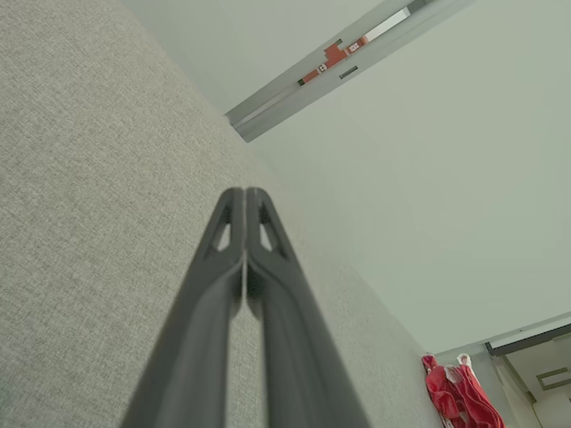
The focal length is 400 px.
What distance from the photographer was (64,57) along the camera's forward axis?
0.243 meters

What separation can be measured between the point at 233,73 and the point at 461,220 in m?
0.606

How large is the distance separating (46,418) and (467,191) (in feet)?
2.934

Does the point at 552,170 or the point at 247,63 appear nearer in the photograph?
the point at 247,63

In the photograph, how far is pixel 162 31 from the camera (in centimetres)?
67.0

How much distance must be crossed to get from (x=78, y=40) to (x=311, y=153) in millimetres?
601

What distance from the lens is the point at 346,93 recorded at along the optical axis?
746mm

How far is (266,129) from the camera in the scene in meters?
0.795

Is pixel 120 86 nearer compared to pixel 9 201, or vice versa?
pixel 9 201

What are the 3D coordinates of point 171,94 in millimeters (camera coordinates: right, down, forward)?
(-106, -113, 352)

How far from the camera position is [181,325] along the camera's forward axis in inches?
2.55

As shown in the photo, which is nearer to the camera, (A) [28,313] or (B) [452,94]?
(A) [28,313]

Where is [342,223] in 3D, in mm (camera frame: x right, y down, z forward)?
(130, 20, 954)

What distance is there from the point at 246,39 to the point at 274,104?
0.136 meters

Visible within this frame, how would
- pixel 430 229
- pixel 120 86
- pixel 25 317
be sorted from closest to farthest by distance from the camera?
pixel 25 317 < pixel 120 86 < pixel 430 229

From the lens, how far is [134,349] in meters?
0.201

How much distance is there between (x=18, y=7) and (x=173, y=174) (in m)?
0.154

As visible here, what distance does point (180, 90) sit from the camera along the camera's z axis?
14.68 inches

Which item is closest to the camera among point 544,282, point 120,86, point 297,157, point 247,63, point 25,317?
point 25,317

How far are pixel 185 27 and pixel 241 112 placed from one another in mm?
194

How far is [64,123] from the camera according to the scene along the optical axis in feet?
0.716

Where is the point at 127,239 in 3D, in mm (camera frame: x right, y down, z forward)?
(-93, 15, 224)

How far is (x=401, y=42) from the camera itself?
68.9cm
